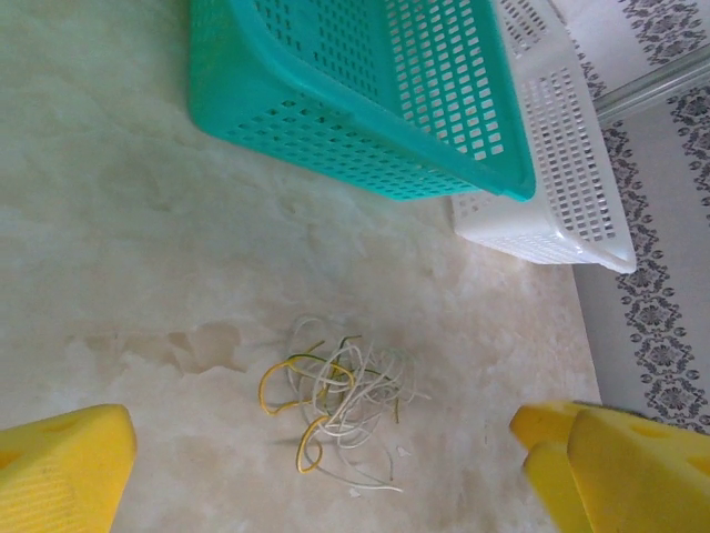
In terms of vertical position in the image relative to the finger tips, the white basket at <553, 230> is further up.
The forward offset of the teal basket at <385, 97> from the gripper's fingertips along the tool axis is 37 centimeters.
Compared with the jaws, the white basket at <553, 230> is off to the right.
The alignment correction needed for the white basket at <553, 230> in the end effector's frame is 16 centimeters right and 5 centimeters down.
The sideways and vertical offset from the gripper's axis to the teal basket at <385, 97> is 3 centimeters right and 4 centimeters up.
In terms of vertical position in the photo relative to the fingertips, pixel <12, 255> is further up.
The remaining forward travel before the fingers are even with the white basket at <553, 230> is 25 centimeters.
